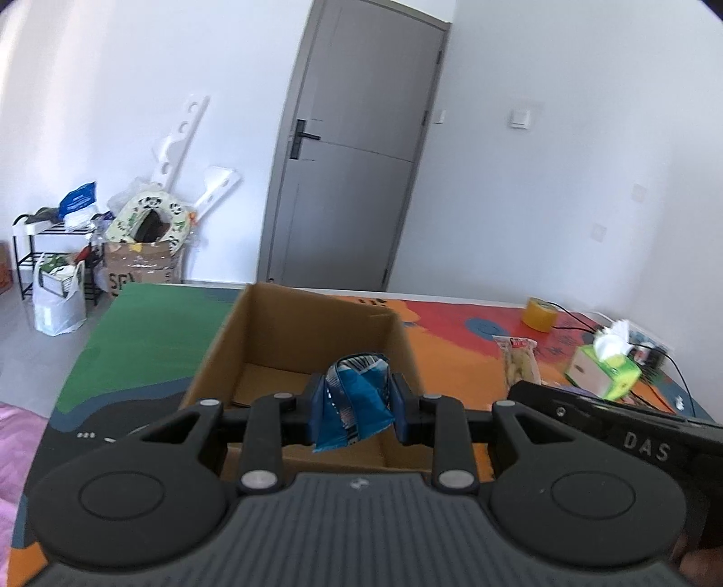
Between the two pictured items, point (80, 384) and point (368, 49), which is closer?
point (80, 384)

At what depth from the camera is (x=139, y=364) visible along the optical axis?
12.44 inches

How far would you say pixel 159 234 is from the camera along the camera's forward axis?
1.450 m

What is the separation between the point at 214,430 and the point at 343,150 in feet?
6.497

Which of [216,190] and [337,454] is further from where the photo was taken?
[216,190]

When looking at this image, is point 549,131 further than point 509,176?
No

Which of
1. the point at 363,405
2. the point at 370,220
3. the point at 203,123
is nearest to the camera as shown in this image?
the point at 363,405

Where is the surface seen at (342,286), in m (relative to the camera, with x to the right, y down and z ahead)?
(-0.112, -0.104, 2.244)

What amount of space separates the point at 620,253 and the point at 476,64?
129.5 cm

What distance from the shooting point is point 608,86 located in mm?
742

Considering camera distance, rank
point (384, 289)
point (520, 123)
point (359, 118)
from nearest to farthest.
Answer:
point (520, 123) → point (359, 118) → point (384, 289)

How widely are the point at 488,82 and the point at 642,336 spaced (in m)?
1.379

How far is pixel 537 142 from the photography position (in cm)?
110.7

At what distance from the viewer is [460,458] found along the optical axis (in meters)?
0.067

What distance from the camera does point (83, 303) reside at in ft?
4.290

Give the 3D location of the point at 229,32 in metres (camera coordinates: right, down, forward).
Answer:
(-0.704, -1.462, 1.287)

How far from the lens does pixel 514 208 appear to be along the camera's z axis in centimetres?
125.4

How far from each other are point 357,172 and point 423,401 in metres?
1.989

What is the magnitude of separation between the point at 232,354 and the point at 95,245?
1.743 m

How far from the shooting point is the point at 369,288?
2.318m

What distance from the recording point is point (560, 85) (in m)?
0.950

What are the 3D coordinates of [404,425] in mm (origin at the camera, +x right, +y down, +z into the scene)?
(14, 39, 102)

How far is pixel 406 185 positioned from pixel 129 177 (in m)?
1.692
